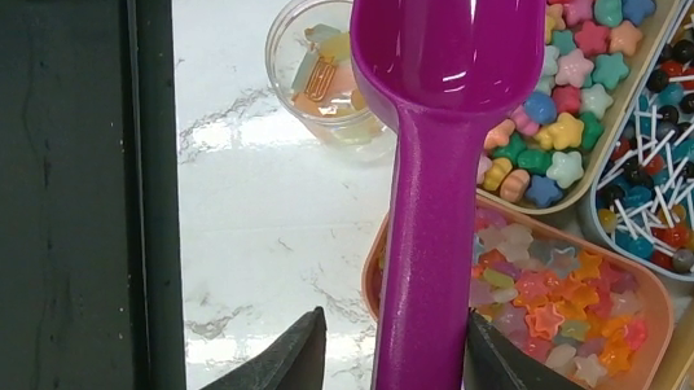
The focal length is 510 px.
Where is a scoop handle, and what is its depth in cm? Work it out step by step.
Location: (422, 315)
Endpoints: (379, 333), (464, 341)
Apparent size = √((464 - 379)² + (341 - 333)²) = 85 px
Real size ≈ 2.1 cm
Distance = focal length · real size / apparent size = 510 · 2.1 / 85 = 12.6 cm
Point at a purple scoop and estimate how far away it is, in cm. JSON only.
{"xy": [448, 18], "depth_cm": 16.3}
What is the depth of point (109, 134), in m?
0.374
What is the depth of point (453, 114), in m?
0.136
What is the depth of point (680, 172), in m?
0.328
